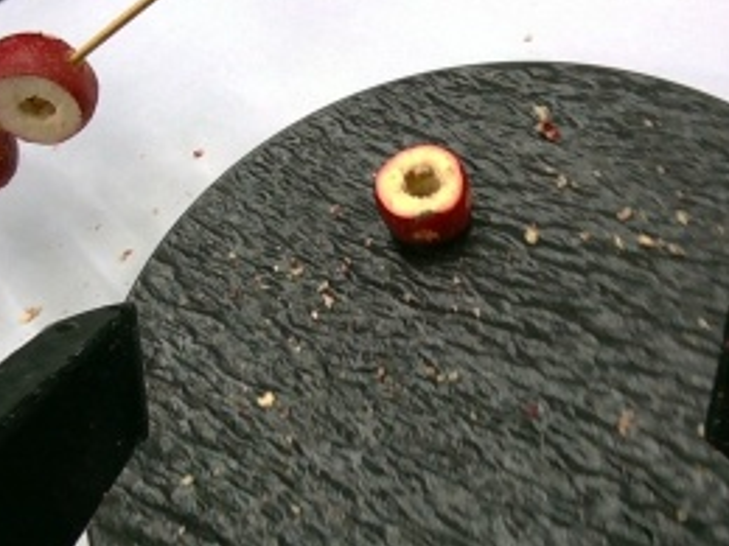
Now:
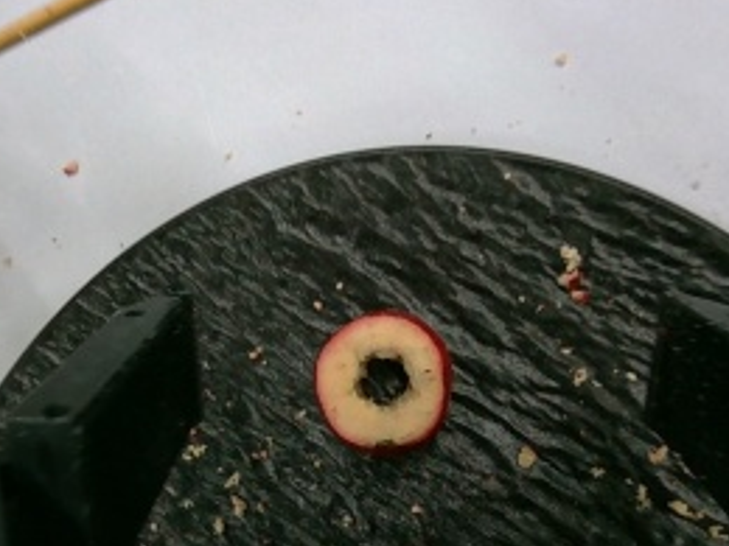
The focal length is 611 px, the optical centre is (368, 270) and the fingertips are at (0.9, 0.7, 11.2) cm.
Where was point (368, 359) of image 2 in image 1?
[410, 173]
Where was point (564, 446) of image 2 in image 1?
[558, 224]
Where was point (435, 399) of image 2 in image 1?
[457, 184]
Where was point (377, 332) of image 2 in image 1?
[414, 155]
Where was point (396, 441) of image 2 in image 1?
[434, 209]
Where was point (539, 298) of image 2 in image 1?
[525, 144]
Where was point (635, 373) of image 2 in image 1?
[601, 171]
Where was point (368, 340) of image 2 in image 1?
[409, 160]
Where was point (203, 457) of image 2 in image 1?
[300, 276]
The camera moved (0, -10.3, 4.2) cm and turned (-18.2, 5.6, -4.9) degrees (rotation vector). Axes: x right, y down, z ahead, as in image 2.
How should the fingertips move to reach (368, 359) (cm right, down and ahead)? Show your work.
In image 1: (410, 173)
Lens distortion: small
With the camera's turn undone = (410, 173) rotated by (18.2, -5.6, 4.9) degrees = (369, -42)
Parallax in y = -42 - 359 = -401 px
Pixels from centre = -42 - 270 = -312 px
Depth = (focal length * move down - pixels from centre * move ahead) / parallax = (611 * (-10.3) - (-312) * 4.2) / (-401) = (-6293.3 - (-1310.4)) / (-401) = -4982.9 / (-401) = 12.4 cm
Right of the camera = (x - centre x) * depth / focal length = (368 - 368) * 12.4 / 611 = 0.0 cm
Down from the camera = (y - centre y) * depth / focal length = (359 - 270) * 12.4 / 611 = 1.8 cm
From the fingertips = (right, down, depth) - fingertips = (0.0, 1.8, 12.4) - (0.9, 0.7, 11.2) = (-0.9, 1.1, 1.2) cm
Would closing now pinch that exact spot? maybe
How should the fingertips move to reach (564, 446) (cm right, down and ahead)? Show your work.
In image 1: (558, 224)
Lens distortion: small
With the camera's turn undone = (558, 224) rotated by (18.2, -5.6, 4.9) degrees = (517, 36)
Parallax in y = 36 - 446 = -410 px
Pixels from centre = 36 - 270 = -234 px
Depth = (focal length * move down - pixels from centre * move ahead) / parallax = (611 * (-10.3) - (-234) * 4.2) / (-410) = (-6293.3 - (-982.8)) / (-410) = -5310.5 / (-410) = 13.0 cm
Right of the camera = (x - centre x) * depth / focal length = (564 - 368) * 13.0 / 611 = 4.2 cm
Down from the camera = (y - centre y) * depth / focal length = (446 - 270) * 13.0 / 611 = 3.7 cm
From the fingertips = (right, down, depth) - fingertips = (4.2, 3.7, 13.0) - (0.9, 0.7, 11.2) = (3.3, 3.0, 1.8) cm
Would closing now pinch that exact spot? no
